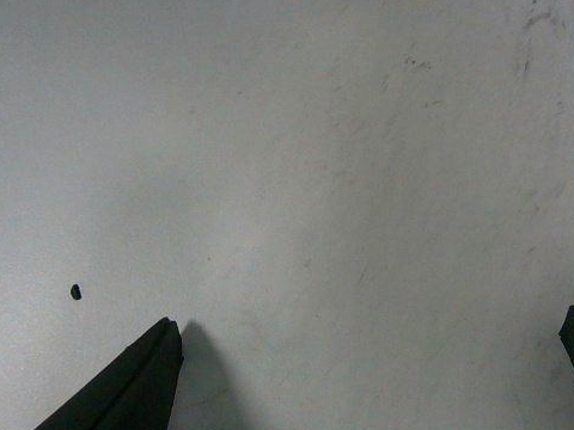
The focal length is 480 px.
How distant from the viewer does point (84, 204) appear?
111 millimetres

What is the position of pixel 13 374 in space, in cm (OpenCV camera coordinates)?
(-5.8, 3.4, 10.2)

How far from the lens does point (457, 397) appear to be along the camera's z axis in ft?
0.31

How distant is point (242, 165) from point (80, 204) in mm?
38

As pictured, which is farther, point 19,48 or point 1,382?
point 19,48

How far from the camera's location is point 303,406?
3.79 inches

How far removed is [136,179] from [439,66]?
0.08m

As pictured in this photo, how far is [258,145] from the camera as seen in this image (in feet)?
0.37

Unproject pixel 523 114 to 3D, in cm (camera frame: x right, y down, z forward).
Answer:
(5.6, -2.4, 11.1)

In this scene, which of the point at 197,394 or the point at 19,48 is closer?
the point at 197,394

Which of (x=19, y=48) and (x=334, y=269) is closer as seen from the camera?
(x=334, y=269)

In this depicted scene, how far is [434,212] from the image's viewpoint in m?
0.11

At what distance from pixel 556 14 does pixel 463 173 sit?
5.2 centimetres

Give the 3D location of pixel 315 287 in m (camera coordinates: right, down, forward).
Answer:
(0.006, 0.016, 0.103)

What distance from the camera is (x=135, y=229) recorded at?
0.356 ft

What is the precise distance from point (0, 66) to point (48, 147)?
2.8 centimetres

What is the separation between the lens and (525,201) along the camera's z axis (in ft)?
0.34

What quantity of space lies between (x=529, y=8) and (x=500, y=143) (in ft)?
0.13

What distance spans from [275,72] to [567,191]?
0.07 metres

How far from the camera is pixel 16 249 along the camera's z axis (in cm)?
11.0

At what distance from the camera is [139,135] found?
0.377 feet
